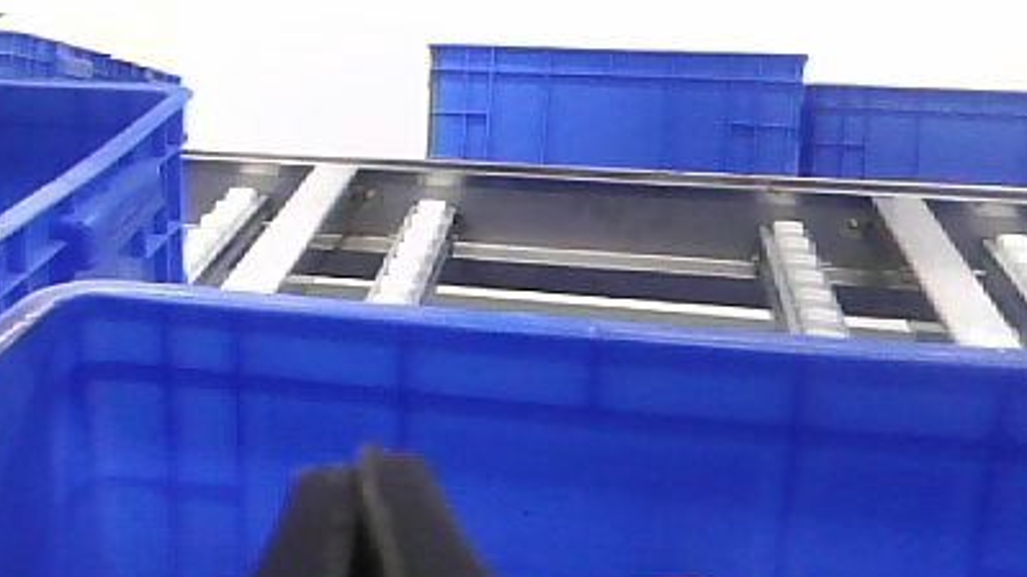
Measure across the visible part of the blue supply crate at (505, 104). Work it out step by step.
True size: about 43.8 cm
Edge pixels: (430, 100), (798, 115)
Apparent size = sqrt((798 - 430)^2 + (115 - 100)^2) = 368 px
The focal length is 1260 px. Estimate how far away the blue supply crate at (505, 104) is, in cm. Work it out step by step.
Distance from the camera = focal length * true size / apparent size = 1260 * 43.8 / 368 = 150.0 cm
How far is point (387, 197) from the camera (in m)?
1.17
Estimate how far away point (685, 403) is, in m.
0.45
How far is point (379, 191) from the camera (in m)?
1.17
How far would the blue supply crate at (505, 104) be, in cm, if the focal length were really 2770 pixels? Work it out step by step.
Distance from the camera = focal length * true size / apparent size = 2770 * 43.8 / 368 = 329.7 cm
